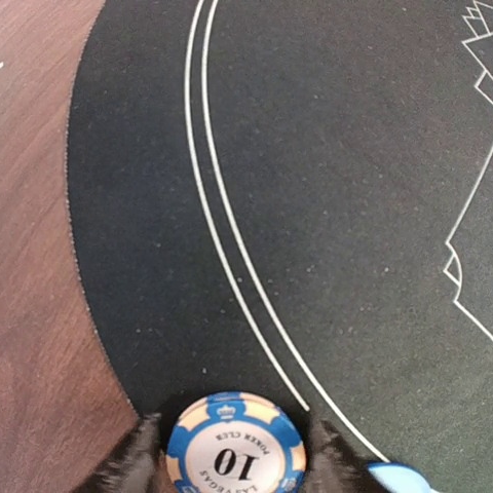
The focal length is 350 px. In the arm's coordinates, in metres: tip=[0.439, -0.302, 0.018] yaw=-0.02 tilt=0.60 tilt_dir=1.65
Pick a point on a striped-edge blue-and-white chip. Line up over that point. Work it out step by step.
Striped-edge blue-and-white chip: pixel (235, 447)
Going straight down, the gripper lands at: (232, 435)
Gap right in the picture: about 0.002 m
Gap up in the picture: about 0.000 m
Picture right, in the arm's axes = (cos(yaw), sin(yaw)) = (cos(-0.02), sin(-0.02)) = (1.000, -0.020)
Picture up, in the arm's axes = (-sin(yaw), cos(yaw)) = (0.020, 1.000)
Move = gap right * picture right + gap up * picture up = 0.002 * (1.000, -0.020) + 0.000 * (0.020, 1.000) = (0.002, 0.000) m
Goal = tip + move = (0.439, -0.302) + (0.002, 0.000) = (0.441, -0.302) m
Length of the move = sqrt(0.002^2 + 0.000^2) = 0.002 m
Already lined up (within 0.02 m)? 0.002 < 0.02, so yes
